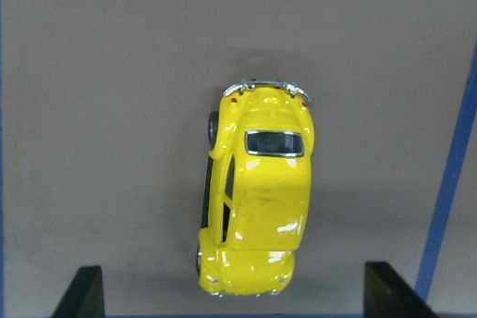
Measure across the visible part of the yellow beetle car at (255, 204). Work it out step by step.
Physical span ≈ 10.5 cm
Endpoints: (247, 294), (266, 82)
Apparent span = √((266 − 247)² + (294 − 82)²) = 213 px
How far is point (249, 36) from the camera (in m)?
0.204
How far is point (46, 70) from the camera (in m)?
0.195
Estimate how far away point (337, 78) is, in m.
0.215
